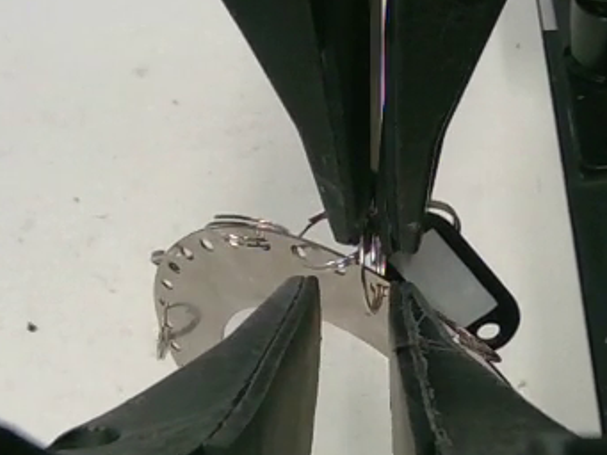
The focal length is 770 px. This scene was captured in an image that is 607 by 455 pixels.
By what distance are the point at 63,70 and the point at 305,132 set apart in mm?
569

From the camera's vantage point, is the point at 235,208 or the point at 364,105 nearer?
the point at 364,105

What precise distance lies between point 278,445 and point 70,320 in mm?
435

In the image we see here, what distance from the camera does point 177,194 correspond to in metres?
0.549

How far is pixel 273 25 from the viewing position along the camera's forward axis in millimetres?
125

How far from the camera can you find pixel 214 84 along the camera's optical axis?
611 mm

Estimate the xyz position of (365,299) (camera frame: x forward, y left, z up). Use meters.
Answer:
(0.181, -0.015, -0.017)

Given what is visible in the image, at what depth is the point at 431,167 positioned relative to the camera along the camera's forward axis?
15.0 cm

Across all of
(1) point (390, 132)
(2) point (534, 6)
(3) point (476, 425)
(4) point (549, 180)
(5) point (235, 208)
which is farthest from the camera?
(2) point (534, 6)

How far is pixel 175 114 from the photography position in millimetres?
600

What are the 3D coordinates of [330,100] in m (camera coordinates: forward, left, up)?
(0.138, -0.005, 0.023)

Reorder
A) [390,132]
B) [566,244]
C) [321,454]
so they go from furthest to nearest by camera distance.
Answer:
[566,244] > [321,454] > [390,132]

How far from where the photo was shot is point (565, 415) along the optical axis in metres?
0.392

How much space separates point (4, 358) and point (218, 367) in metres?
0.440

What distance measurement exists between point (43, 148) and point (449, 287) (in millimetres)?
491

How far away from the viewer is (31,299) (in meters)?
0.523

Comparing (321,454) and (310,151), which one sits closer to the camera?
(310,151)

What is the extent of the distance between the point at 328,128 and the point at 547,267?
33.6 cm

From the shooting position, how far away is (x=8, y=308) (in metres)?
0.521

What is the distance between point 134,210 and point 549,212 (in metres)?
0.281

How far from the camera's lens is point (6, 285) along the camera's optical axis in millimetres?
535

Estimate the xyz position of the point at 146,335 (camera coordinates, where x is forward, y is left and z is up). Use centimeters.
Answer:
(48.4, 9.4, -6.5)
